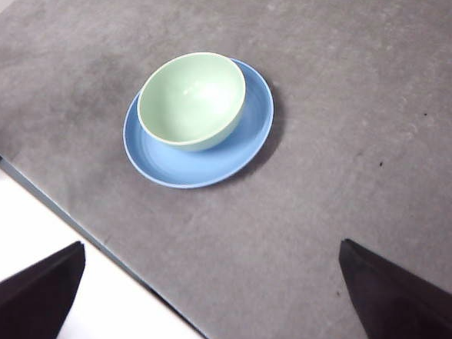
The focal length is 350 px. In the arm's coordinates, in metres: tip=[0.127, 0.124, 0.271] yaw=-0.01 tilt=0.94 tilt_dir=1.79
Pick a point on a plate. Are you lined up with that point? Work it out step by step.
Plate: pixel (171, 167)
Where the gripper would land if it went straight down: (287, 329)
Gap right in the picture ≈ -0.123 m
Gap up in the picture ≈ 0.187 m
Picture right, in the arm's axes = (cos(yaw), sin(yaw)) = (cos(-0.01), sin(-0.01)) = (1.000, -0.010)
Picture up, in the arm's axes = (-sin(yaw), cos(yaw)) = (0.010, 1.000)
Move = gap right × picture right + gap up × picture up = -0.123 × (1.000, -0.010) + 0.187 × (0.010, 1.000) = (-0.121, 0.188) m
Goal = tip + move = (0.127, 0.124) + (-0.121, 0.188) = (0.006, 0.312) m
Distance to move = √((-0.121)² + 0.188²) = 0.224 m
Lined up (within 0.02 m)? 0.224 ≥ 0.02, so no
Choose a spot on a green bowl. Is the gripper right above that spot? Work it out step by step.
Green bowl: pixel (191, 99)
Where the gripper would land if it went straight down: (287, 329)
Gap right in the picture ≈ -0.095 m
Gap up in the picture ≈ 0.280 m
Picture right, in the arm's axes = (cos(yaw), sin(yaw)) = (cos(-0.01), sin(-0.01)) = (1.000, -0.010)
Picture up, in the arm's axes = (-sin(yaw), cos(yaw)) = (0.010, 1.000)
Move = gap right × picture right + gap up × picture up = -0.095 × (1.000, -0.010) + 0.280 × (0.010, 1.000) = (-0.092, 0.281) m
Goal = tip + move = (0.127, 0.124) + (-0.092, 0.281) = (0.035, 0.405) m
Distance to move = √((-0.092)² + 0.281²) = 0.296 m
Lined up (within 0.02 m)? 0.296 ≥ 0.02, so no
